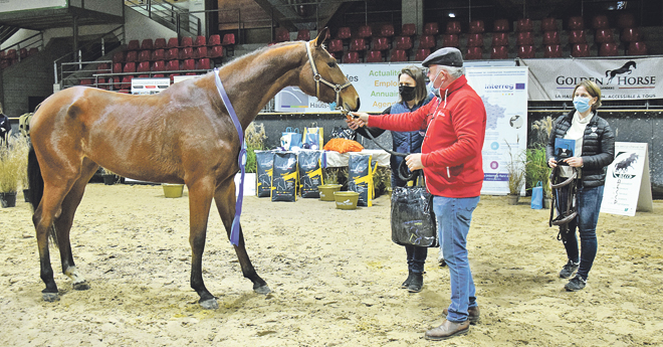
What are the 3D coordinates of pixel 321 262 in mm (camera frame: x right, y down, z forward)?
(-87, 802, 4305)

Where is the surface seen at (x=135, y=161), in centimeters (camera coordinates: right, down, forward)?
(-135, -8, 327)

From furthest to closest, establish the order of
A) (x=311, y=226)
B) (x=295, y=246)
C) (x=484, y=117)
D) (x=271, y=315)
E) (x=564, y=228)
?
(x=311, y=226), (x=295, y=246), (x=564, y=228), (x=271, y=315), (x=484, y=117)

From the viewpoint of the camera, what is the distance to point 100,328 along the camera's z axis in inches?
112

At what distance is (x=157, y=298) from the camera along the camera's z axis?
11.0 ft

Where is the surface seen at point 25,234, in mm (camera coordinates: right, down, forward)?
(-3512, 704, 5445)

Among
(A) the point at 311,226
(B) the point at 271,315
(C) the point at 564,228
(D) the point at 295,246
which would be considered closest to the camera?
(B) the point at 271,315

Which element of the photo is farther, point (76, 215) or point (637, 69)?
point (637, 69)

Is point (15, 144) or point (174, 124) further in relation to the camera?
point (15, 144)

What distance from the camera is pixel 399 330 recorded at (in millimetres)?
2770

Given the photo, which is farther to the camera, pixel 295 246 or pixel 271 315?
pixel 295 246

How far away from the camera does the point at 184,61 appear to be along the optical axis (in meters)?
14.7

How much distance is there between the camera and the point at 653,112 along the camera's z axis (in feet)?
25.3

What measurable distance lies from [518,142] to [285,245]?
4.83m

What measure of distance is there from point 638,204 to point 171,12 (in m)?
16.4

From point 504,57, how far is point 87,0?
1325 cm

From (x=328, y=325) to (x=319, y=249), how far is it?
1920 mm

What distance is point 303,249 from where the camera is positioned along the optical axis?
15.6 ft

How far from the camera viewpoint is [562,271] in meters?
3.79

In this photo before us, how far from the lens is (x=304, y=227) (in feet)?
19.1

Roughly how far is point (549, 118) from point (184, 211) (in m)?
6.04

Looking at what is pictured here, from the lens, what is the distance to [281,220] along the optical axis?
6273 mm

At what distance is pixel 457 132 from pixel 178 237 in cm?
381
